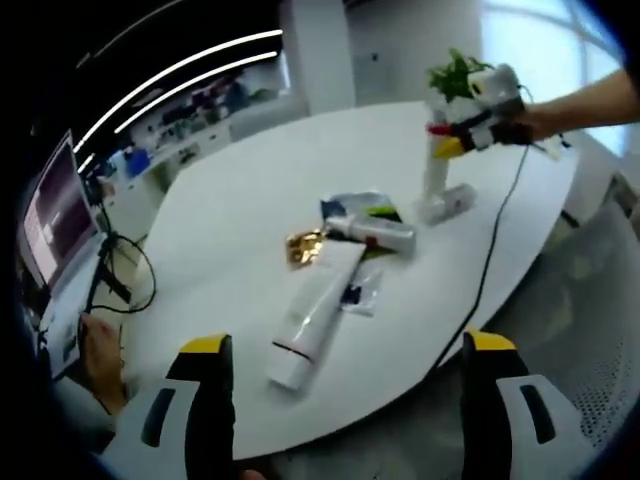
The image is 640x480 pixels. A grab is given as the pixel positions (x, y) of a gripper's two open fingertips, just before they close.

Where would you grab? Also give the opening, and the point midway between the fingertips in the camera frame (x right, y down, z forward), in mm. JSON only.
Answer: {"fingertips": [[296, 288], [355, 296]], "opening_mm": 71, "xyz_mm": [-18, 53, 238]}

